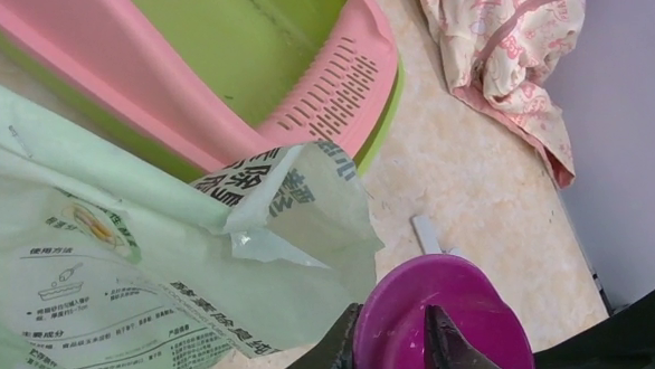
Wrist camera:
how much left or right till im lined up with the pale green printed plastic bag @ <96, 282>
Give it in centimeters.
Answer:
16.9 cm to the left
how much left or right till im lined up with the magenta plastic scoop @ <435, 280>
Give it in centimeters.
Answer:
1.2 cm to the right
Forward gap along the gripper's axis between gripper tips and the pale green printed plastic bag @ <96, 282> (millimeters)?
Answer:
Approx. 81 mm
